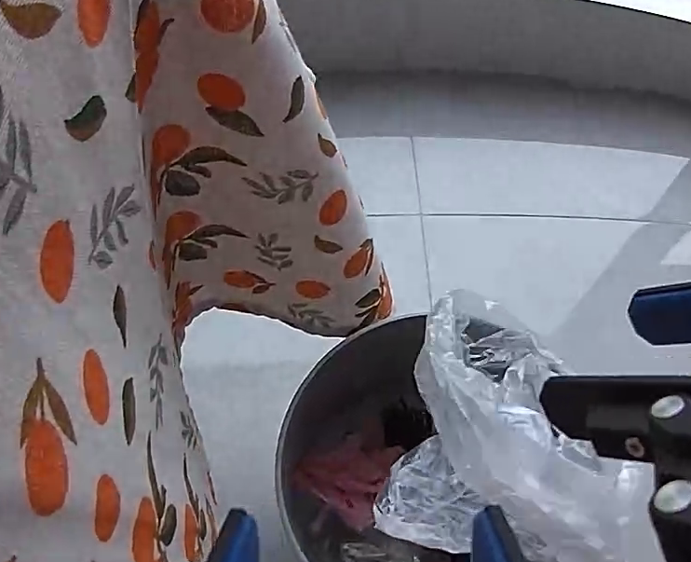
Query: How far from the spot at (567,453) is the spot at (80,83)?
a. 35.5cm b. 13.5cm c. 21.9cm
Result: c. 21.9cm
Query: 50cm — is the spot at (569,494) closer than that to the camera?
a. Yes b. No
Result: a. Yes
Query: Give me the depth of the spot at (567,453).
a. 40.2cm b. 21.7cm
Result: b. 21.7cm
